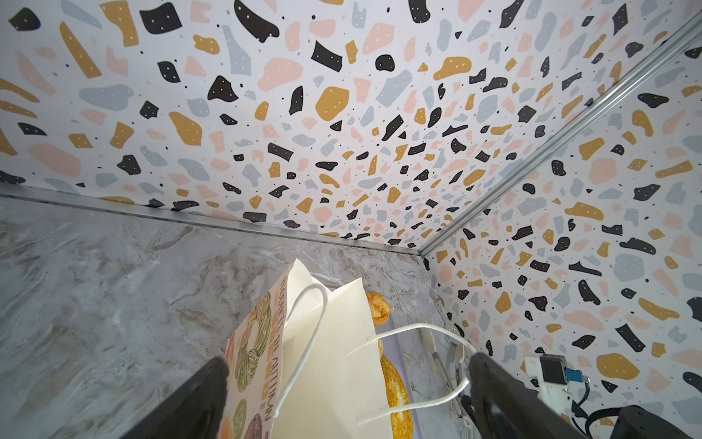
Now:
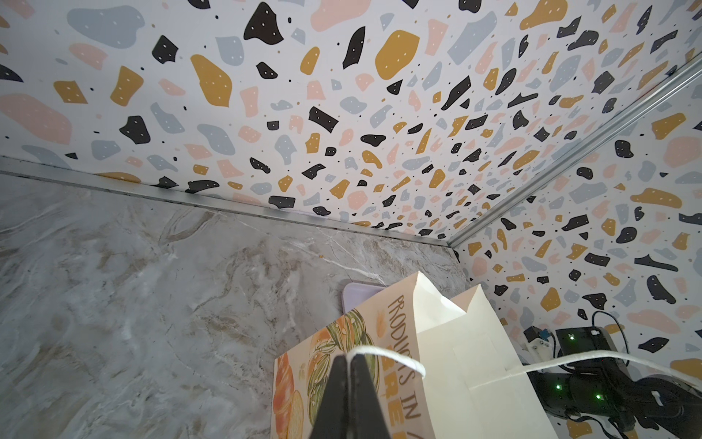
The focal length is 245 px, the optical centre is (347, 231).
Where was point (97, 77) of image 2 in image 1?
[100, 130]
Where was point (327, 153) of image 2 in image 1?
[288, 176]
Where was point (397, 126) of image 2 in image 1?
[346, 154]
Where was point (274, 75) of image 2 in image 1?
[235, 122]
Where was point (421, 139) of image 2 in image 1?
[370, 164]
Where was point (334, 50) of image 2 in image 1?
[280, 102]
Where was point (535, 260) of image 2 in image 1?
[490, 266]
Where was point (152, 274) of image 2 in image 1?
[138, 276]
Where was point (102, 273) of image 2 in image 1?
[100, 274]
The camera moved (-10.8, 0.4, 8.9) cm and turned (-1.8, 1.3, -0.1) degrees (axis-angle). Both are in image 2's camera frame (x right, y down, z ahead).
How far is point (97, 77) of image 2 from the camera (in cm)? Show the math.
Match in image 1: (100, 130)
Lens distortion: small, but non-square pixels can throw off triangulation
Depth by eye: about 28.1 cm
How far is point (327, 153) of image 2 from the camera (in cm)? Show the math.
Match in image 1: (288, 176)
Lens distortion: small
Corrected for the turn = (288, 176) rotated by (1.8, -1.3, 0.1) degrees = (282, 167)
Shift in x = 282 - 327 = -45 px
Pixels from centre = 282 - 347 = -65 px
Depth = (focal length * move right - pixels from centre * move ahead) / shift = (245 * (-10.8) - (-65) * 8.9) / (-45) = (-2646 - (-578.5)) / (-45) = -2067.5 / (-45) = 45.9 cm
